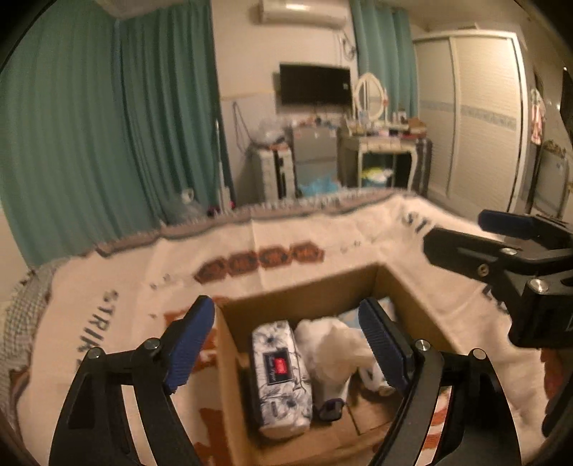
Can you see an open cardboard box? yes
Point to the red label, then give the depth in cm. column 280, row 364, 18.4 cm
